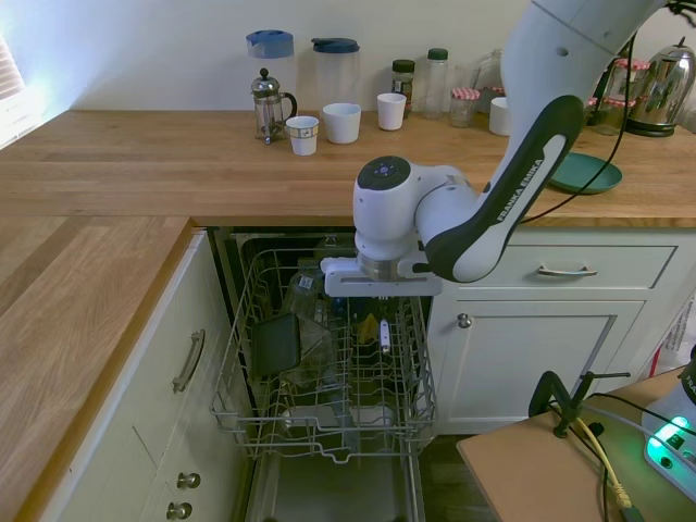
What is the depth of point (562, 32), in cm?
41.9
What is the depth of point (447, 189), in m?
0.570
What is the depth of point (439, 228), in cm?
54.0
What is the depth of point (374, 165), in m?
0.565
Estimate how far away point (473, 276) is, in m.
0.539
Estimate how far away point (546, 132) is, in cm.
44.1
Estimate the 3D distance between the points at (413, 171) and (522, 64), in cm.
16.7
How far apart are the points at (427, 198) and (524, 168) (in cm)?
14.5
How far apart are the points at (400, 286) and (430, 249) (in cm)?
16.8
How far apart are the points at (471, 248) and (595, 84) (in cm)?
21.3
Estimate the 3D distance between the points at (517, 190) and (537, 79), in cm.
11.4
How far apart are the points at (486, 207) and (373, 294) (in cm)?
28.5
